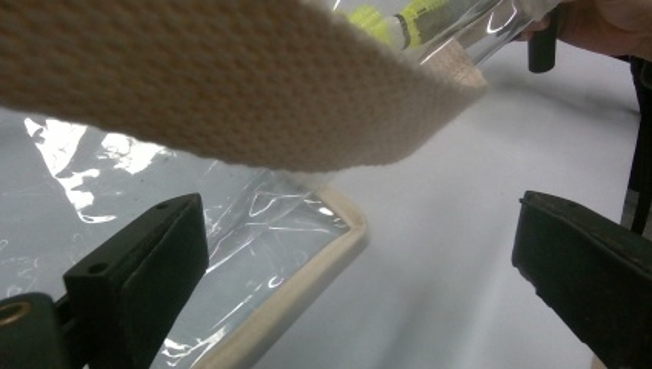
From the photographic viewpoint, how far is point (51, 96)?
34 mm

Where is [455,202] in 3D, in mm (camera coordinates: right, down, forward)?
(83, 11, 213)

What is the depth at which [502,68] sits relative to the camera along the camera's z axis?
382mm

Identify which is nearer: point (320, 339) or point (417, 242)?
point (320, 339)

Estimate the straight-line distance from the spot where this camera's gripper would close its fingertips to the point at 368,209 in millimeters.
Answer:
86

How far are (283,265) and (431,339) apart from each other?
75 mm

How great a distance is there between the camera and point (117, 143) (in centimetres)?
20.6

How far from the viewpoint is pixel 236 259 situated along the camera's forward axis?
16.1 cm

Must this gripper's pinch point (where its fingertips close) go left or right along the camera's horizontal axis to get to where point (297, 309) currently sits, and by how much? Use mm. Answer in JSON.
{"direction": "left", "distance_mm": 22}

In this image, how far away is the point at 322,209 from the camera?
185mm

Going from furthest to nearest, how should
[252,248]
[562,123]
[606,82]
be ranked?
[606,82] > [562,123] > [252,248]

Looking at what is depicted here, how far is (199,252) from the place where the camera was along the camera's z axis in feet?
0.29

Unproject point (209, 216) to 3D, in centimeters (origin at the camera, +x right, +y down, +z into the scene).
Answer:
(-6.2, 1.7, 17.7)

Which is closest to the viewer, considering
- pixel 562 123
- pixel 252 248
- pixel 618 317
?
pixel 618 317

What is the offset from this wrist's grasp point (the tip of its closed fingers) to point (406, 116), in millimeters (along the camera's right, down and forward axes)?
(4, -19, -58)

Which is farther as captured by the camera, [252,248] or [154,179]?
[154,179]

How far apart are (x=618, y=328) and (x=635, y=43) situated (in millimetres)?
352

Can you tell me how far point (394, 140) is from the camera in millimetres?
62

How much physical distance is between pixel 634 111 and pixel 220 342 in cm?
45.0

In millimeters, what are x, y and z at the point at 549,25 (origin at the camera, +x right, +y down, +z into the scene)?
(210, -150, 311)

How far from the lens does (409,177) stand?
0.735 feet

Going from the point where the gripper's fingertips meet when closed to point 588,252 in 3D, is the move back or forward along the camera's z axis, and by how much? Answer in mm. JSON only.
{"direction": "back", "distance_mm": 46}

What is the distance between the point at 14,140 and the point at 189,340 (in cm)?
17.1

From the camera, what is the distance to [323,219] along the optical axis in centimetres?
18.2

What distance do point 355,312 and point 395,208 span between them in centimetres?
7.3

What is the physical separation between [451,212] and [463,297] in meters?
0.06

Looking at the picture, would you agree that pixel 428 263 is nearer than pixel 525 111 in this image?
Yes
